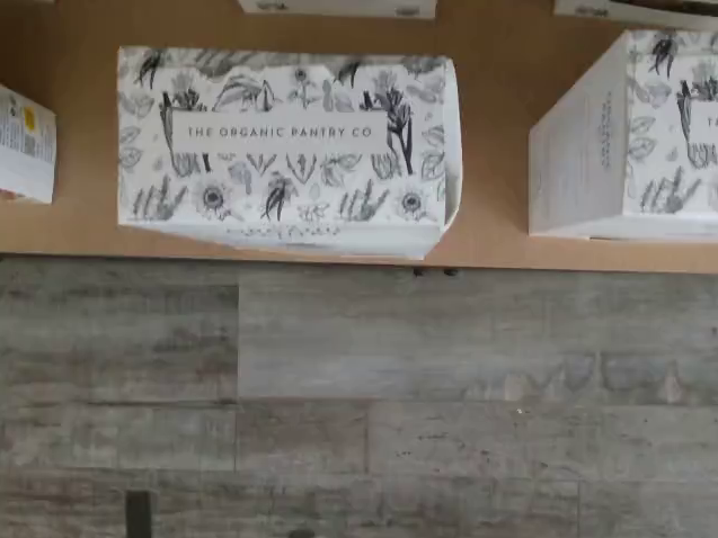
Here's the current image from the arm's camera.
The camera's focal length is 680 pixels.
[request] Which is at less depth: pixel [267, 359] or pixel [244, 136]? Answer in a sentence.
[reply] Pixel [244, 136] is closer.
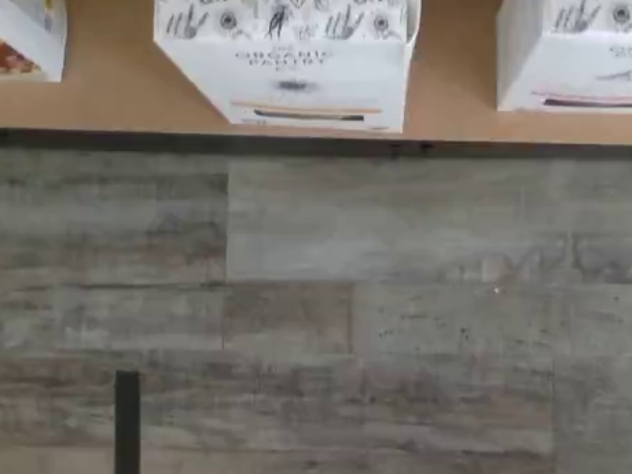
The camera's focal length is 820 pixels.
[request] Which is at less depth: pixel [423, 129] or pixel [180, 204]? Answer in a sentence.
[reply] Pixel [423, 129] is closer.
